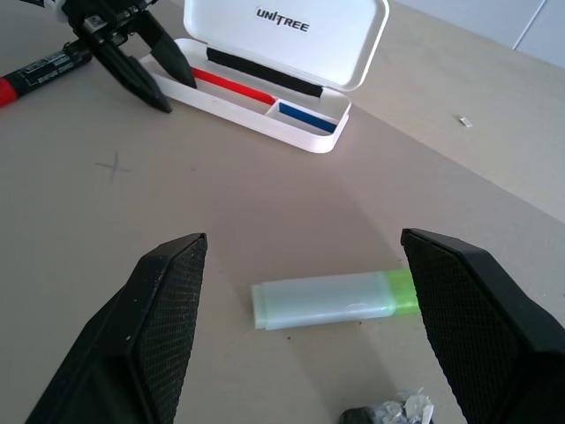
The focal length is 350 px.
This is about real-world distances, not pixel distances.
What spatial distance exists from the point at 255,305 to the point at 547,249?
0.690ft

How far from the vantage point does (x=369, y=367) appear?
17.6 cm

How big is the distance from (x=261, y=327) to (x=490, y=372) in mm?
126

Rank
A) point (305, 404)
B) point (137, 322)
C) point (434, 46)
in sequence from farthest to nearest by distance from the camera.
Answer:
point (434, 46), point (305, 404), point (137, 322)

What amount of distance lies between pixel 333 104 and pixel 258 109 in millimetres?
74

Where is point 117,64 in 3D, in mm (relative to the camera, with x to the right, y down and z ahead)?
(-126, -117, 272)

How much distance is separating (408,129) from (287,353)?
24.0 centimetres

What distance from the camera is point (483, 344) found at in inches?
2.58

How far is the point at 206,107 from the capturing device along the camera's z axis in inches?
11.26

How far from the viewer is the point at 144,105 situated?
0.29m

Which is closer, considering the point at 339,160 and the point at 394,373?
the point at 394,373

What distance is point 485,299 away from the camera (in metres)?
0.07

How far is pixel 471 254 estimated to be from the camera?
7.5cm

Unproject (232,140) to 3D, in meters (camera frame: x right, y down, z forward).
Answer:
(-0.036, -0.057, 0.275)

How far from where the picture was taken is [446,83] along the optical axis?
1.305 ft

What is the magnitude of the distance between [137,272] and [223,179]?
0.18m

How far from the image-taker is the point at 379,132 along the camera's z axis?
0.31 m

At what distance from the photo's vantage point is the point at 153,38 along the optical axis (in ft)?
0.97

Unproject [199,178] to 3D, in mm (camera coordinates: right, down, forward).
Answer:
(-54, -23, 243)

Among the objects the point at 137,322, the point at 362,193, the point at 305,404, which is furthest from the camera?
the point at 362,193

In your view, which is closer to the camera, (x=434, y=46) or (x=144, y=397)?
(x=144, y=397)

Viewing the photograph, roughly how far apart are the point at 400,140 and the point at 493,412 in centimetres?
27.6

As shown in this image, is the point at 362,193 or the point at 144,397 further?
the point at 362,193
